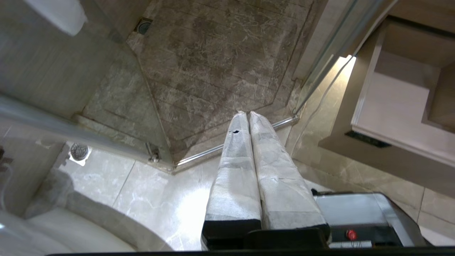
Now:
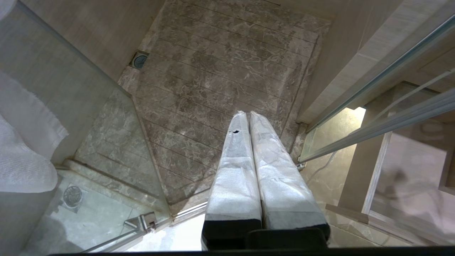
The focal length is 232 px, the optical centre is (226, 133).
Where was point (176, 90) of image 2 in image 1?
[178, 51]
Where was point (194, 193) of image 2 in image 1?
[195, 143]
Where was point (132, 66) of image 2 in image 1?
[137, 32]
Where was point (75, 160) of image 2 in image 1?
[83, 115]
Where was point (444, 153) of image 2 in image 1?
[427, 90]
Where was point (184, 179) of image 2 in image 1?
[186, 131]
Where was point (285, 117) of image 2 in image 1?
[281, 75]
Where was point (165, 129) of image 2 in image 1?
[168, 87]
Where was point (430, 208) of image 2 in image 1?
[414, 140]
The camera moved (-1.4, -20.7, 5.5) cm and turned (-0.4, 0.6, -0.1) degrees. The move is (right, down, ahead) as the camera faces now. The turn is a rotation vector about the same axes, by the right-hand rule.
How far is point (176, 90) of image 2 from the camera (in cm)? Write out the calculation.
In image 1: (178, 51)
Lens distortion: small
With the camera's turn undone = (178, 51) rotated by (0.4, -0.6, 0.1) degrees = (175, 49)
Disparity in y = 49 - 90 = -41 px
Pixels from centre = 49 - 133 = -84 px
Depth = (focal length * move down - pixels from centre * move ahead) / disparity = (232 * (-20.7) - (-84) * 5.5) / (-41) = (-4802.4 - (-462)) / (-41) = -4340.4 / (-41) = 105.9 cm
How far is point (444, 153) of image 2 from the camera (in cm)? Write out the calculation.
In image 1: (427, 90)
Lens distortion: small
With the camera's turn undone = (427, 90) rotated by (0.4, -0.6, 0.1) degrees = (423, 89)
Disparity in y = 89 - 153 = -64 px
Pixels from centre = 89 - 133 = -44 px
Depth = (focal length * move down - pixels from centre * move ahead) / disparity = (232 * (-20.7) - (-44) * 5.5) / (-64) = (-4802.4 - (-242)) / (-64) = -4560.4 / (-64) = 71.3 cm
